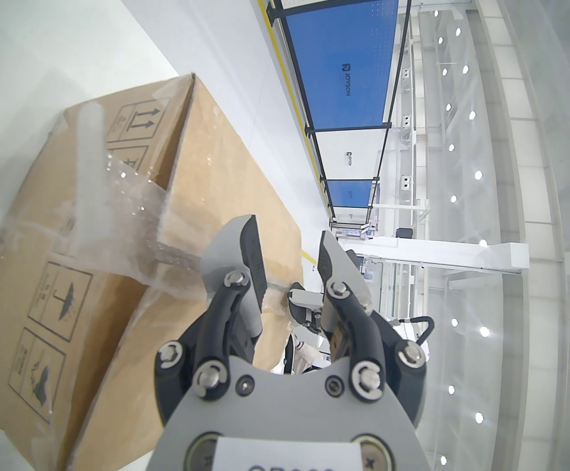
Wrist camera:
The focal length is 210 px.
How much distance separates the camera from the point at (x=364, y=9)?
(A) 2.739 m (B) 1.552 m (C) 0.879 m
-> B
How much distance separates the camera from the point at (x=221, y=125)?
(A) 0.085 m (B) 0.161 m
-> B
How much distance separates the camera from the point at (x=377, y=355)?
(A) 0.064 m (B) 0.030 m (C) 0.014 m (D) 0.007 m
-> A
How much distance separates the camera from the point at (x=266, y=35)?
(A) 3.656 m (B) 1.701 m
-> B
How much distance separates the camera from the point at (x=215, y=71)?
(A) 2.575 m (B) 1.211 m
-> B
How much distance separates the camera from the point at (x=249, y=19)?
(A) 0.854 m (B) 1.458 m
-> B
